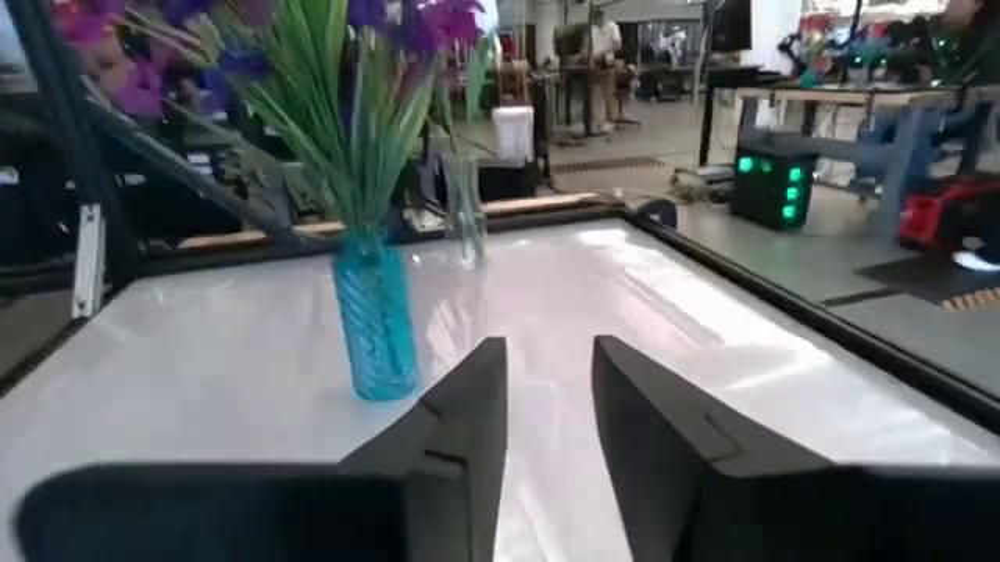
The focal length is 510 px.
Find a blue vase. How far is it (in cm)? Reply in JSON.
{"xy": [369, 267], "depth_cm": 37.2}
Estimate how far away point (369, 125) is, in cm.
33.0
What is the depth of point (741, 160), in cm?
345.3
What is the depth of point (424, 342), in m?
0.48
